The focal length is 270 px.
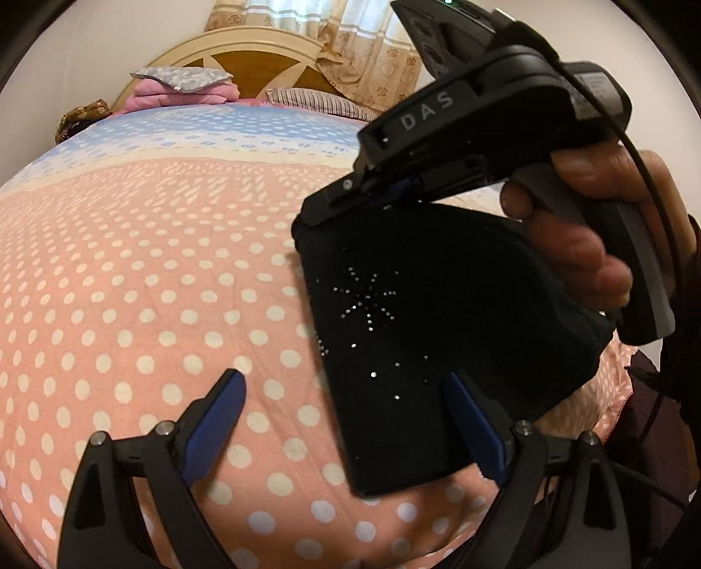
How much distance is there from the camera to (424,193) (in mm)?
185

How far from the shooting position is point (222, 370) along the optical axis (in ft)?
0.411

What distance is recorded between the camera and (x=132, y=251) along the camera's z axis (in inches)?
6.51

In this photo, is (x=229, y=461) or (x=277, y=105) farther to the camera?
(x=277, y=105)

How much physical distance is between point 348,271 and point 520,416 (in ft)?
0.454

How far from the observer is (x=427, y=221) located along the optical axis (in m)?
0.190

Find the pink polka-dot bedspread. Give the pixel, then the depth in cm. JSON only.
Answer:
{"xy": [145, 272], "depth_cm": 15.5}

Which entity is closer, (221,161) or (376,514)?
(376,514)

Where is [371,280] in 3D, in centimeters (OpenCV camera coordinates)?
(1.7, -1.1, 16.2)

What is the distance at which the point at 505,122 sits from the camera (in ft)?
0.249

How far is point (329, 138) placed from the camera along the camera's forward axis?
630 millimetres

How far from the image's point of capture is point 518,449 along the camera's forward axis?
6.3 centimetres

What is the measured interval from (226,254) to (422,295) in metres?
0.146

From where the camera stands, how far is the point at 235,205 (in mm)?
255

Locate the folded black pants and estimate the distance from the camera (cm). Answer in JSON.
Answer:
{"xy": [421, 342], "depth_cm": 14.2}

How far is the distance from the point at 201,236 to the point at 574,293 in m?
0.273

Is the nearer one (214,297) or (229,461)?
(229,461)

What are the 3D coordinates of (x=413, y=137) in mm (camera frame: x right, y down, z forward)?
(27, -63, 89)

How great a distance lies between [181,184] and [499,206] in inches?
29.27
